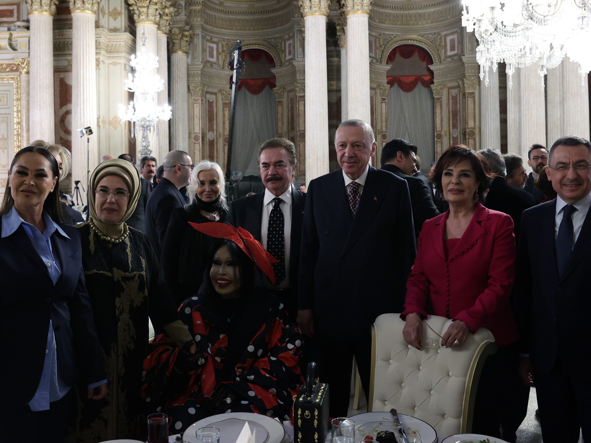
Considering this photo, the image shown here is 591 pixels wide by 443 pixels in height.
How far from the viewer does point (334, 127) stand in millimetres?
14384

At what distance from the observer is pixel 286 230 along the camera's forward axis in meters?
3.02

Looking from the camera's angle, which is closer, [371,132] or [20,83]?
[371,132]

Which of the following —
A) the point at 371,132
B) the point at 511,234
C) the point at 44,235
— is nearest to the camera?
the point at 44,235

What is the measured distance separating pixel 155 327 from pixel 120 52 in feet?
33.6

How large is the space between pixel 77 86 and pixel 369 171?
9184mm

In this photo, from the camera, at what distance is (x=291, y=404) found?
2.36 m

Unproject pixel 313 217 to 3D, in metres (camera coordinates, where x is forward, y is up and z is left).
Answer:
(2.84, 0.02, -0.09)

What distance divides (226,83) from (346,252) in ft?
41.8

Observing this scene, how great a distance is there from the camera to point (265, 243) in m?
3.02

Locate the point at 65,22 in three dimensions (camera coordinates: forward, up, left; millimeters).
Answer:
(10822, 4048, 4662)

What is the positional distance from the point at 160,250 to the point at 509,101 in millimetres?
8969

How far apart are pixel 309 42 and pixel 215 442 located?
11083mm

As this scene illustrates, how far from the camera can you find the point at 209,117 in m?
14.5

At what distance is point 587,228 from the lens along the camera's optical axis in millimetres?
2186

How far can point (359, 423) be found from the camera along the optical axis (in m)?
1.70

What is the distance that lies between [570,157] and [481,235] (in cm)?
48

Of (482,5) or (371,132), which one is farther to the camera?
(482,5)

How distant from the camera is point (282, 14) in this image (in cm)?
1430

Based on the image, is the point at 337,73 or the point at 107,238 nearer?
the point at 107,238

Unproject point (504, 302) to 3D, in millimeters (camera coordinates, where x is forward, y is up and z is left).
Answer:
(2401, -358, -930)

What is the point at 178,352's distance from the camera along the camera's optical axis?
2.41 m

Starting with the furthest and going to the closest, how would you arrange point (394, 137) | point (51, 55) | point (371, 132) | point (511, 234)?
point (394, 137) > point (51, 55) > point (371, 132) > point (511, 234)
